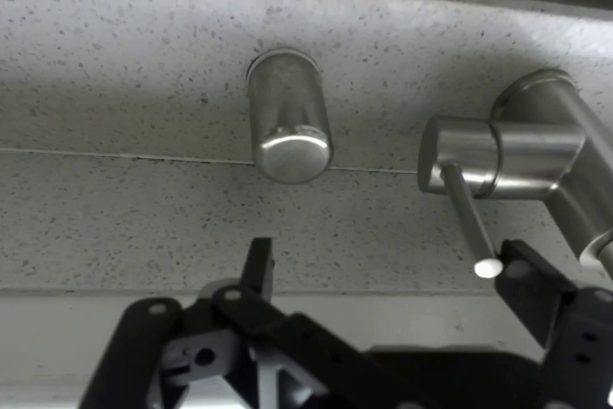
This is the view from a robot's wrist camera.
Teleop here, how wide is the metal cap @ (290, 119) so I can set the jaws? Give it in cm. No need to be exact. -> 4 centimeters.
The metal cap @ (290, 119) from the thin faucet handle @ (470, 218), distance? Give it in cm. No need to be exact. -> 10 centimeters.
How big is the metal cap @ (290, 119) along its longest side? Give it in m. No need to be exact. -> 0.08 meters.
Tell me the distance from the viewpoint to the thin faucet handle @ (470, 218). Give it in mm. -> 188 millimeters.
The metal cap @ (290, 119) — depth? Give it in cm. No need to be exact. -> 21 centimeters.
